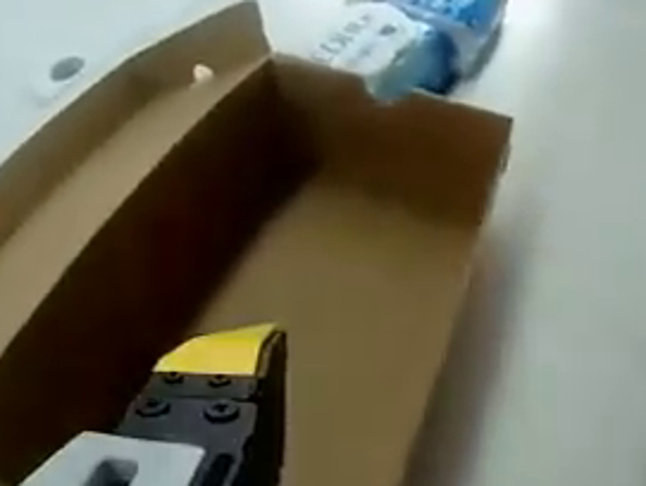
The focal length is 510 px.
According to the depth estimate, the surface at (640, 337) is 10.2 inches from the camera.
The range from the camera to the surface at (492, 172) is 10.7 inches.
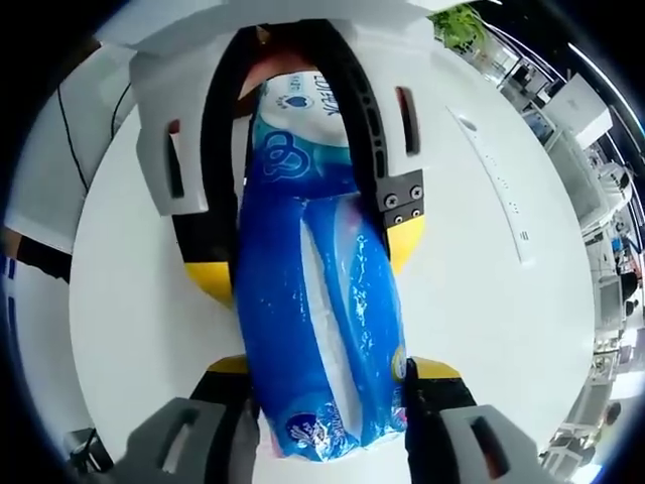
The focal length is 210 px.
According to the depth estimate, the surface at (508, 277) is 7.2 inches from the camera.
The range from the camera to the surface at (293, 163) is 4.1 inches.
